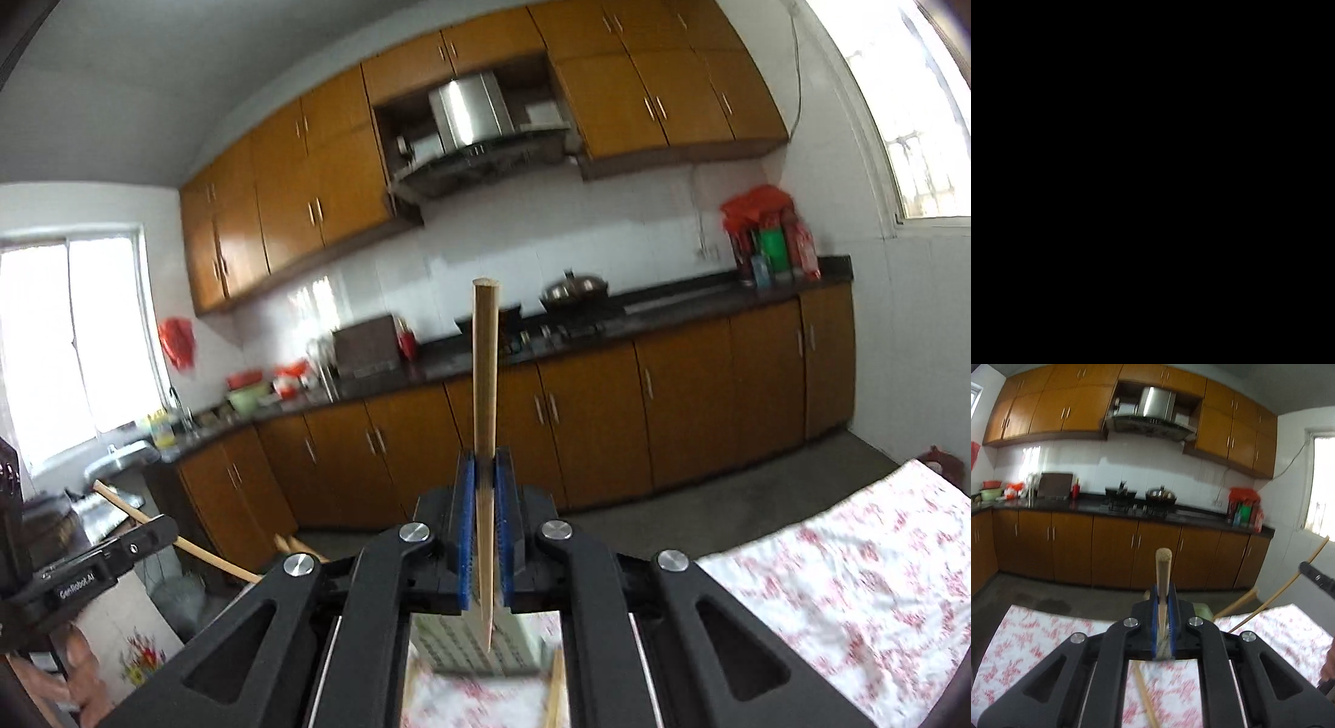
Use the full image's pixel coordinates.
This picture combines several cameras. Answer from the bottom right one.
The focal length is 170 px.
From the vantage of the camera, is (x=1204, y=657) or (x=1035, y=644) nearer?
(x=1204, y=657)

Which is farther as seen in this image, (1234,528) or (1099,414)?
(1234,528)

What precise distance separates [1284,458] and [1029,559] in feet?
9.85

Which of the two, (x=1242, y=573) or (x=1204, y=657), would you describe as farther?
(x=1242, y=573)

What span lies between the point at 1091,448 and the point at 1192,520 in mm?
1348

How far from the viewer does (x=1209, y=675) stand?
0.148ft

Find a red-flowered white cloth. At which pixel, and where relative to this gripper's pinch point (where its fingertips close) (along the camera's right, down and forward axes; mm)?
[1032, 633], offset (-332, 194, 200)

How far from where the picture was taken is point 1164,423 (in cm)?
124.3

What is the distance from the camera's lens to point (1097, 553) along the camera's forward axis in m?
1.43

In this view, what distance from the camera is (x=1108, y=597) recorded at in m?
1.50

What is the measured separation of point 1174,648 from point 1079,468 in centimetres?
200.6

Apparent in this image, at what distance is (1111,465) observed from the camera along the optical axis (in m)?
1.71

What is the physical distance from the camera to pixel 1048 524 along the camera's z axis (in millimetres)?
1263

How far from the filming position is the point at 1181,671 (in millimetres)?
329

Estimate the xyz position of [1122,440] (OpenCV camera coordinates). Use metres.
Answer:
(-0.352, -1.166, 1.621)

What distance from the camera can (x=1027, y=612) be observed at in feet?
1.27

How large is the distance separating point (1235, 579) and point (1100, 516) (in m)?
1.58

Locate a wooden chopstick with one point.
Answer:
(1163, 571)

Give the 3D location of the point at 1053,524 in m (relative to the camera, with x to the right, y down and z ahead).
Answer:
(-0.841, -0.178, 1.275)
